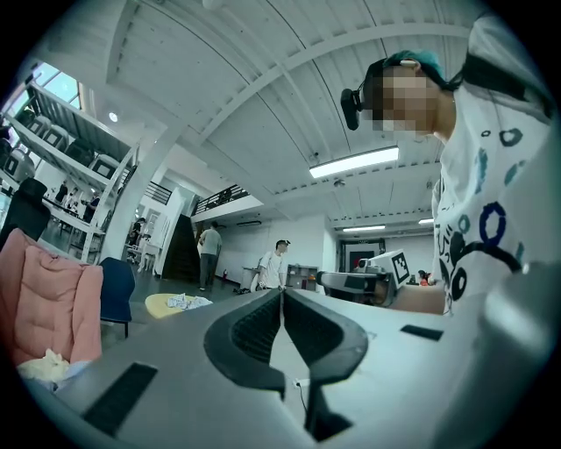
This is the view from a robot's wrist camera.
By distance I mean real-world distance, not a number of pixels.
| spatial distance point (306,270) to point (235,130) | 11.5 feet |
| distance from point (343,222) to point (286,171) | 9.1 feet |
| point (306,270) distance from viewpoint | 11.4 feet |
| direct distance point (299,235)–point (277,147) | 8.5 feet |
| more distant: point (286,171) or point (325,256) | point (325,256) |
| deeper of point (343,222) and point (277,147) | point (343,222) |
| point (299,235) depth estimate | 12.9 feet |
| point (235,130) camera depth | 5.6 feet |
